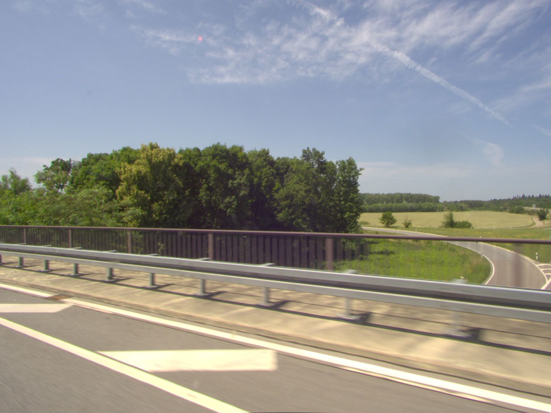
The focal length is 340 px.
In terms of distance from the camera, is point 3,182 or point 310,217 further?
point 310,217

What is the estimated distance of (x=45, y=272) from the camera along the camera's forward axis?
8.52m

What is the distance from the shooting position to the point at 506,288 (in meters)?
33.2

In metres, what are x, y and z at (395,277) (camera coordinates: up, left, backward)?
(-7.49, -13.15, -36.54)

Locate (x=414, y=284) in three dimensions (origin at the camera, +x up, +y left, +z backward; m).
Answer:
(-7.73, -14.34, -34.40)

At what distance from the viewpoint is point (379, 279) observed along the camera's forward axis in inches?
1414

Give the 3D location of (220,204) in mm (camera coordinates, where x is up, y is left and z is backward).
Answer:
(145, 5691, -35305)

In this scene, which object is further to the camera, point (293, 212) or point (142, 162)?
point (293, 212)

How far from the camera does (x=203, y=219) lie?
38.8 meters

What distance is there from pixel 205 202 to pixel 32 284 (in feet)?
92.4

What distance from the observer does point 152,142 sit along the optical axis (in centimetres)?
3480

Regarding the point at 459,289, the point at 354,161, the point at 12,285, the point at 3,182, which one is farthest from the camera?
the point at 354,161

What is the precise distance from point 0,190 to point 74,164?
41.4 meters

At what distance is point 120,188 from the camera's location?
3487cm

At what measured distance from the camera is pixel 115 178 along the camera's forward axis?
37.8 m

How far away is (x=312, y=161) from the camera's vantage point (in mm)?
49799

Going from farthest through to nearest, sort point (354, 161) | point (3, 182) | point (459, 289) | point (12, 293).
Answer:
point (354, 161) > point (459, 289) > point (3, 182) > point (12, 293)

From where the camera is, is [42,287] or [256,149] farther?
[256,149]

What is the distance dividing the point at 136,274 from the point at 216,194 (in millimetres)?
27803

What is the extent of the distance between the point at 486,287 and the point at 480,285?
63cm

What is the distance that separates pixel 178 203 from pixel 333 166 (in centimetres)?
3061

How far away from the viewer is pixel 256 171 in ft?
135

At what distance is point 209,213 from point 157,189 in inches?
223
